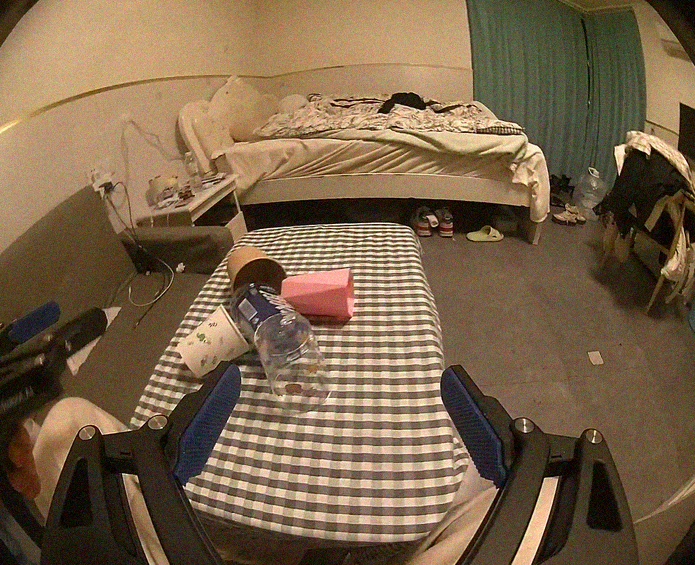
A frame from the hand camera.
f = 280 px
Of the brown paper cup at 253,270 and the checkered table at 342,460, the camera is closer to the checkered table.
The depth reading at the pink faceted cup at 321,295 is 36.5 cm.
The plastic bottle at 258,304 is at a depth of 33.1 cm.
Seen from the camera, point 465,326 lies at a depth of 102.3 cm.
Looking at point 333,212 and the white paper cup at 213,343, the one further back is point 333,212.
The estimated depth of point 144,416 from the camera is 26.2 cm.
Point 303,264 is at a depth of 51.2 cm.
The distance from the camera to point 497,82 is 200.8 cm.
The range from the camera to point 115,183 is 89.3 cm.
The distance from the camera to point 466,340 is 96.8 cm.
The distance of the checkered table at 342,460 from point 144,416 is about 26.2 cm.
